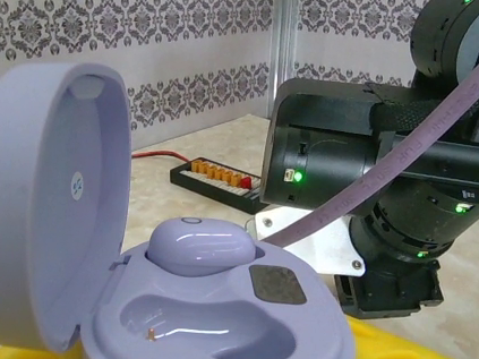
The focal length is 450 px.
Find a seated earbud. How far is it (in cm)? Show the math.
Location: (188, 246)
Edge pixels: (147, 246), (254, 246)
Size in the image = 254 − 147 = 107 px
True size ≈ 2.0 cm
Depth = focal length × true size ÷ size in the image = 450 × 2.0 ÷ 107 = 8.4 cm
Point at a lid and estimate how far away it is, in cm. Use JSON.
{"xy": [65, 240], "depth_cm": 7.6}
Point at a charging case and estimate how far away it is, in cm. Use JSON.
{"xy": [238, 353], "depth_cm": 6.4}
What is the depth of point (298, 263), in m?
0.09
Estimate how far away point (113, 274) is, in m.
0.08
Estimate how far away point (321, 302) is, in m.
0.07
